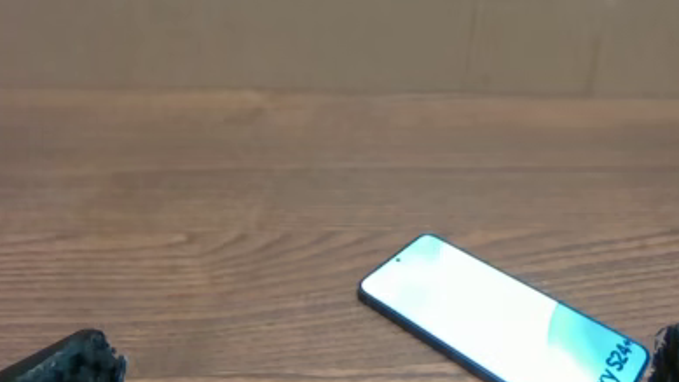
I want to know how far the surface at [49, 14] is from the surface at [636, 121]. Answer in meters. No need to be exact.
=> 0.61 meters.
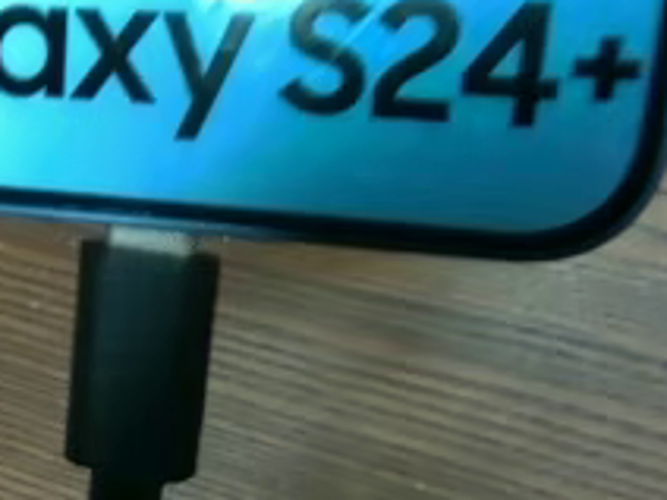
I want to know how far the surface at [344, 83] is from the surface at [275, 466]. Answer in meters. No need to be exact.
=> 0.20 meters.
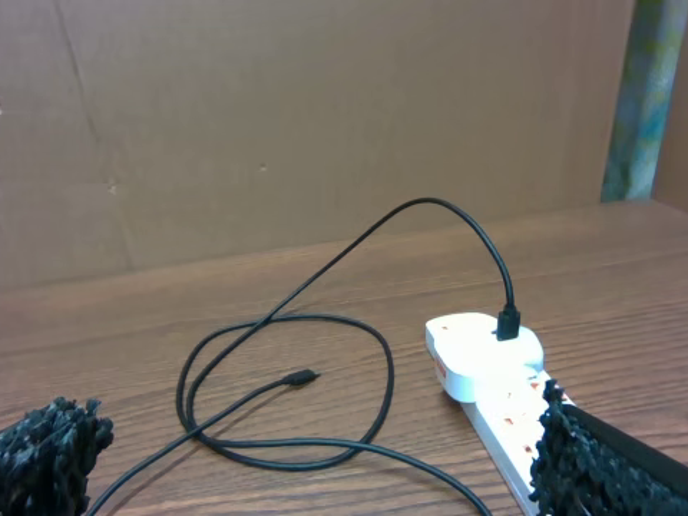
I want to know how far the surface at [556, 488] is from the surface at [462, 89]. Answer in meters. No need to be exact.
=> 0.57 meters.
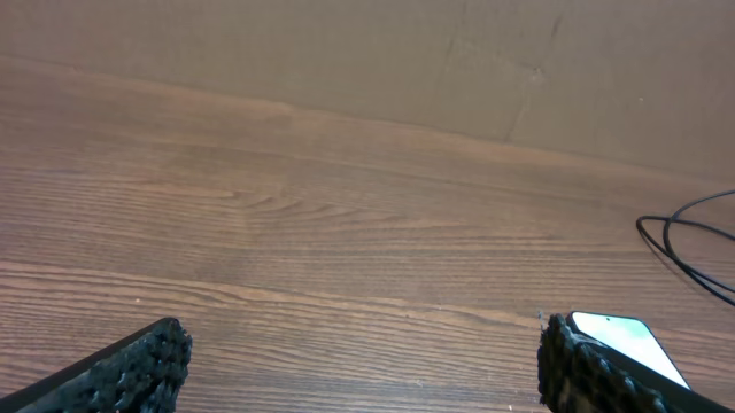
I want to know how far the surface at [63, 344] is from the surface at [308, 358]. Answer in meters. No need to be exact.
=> 0.15 meters.
